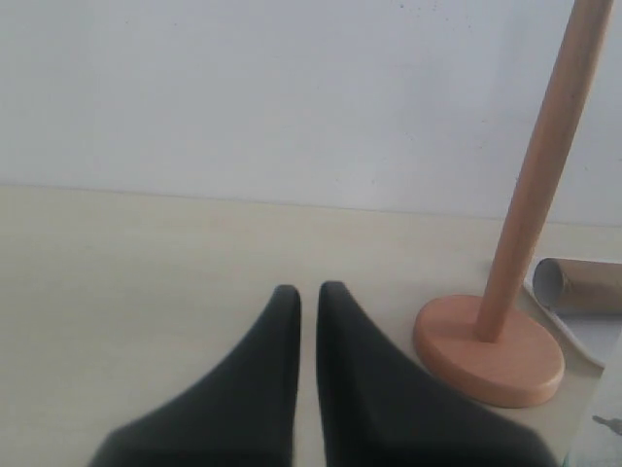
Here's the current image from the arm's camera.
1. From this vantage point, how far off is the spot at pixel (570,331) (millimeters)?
479 mm, roughly.
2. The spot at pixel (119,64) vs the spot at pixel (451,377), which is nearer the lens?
It's the spot at pixel (451,377).
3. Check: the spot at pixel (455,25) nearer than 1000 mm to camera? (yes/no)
yes
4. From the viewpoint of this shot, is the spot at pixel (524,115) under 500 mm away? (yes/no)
no
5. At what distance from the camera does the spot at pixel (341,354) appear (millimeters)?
Somewhere near 82 mm.
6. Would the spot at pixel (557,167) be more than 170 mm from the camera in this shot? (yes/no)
yes
